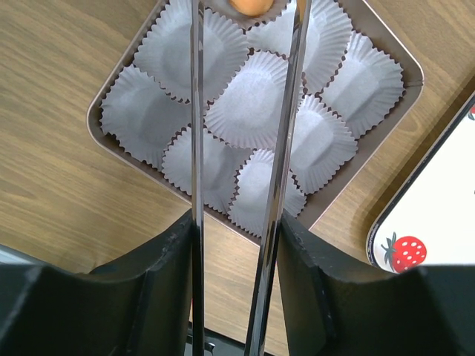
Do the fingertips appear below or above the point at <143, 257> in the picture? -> Above.
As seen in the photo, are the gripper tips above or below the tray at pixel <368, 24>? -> Below.
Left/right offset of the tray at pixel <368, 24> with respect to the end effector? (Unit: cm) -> Right: 10.0 cm.
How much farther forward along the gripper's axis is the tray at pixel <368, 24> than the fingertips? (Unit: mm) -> Approx. 149 mm.
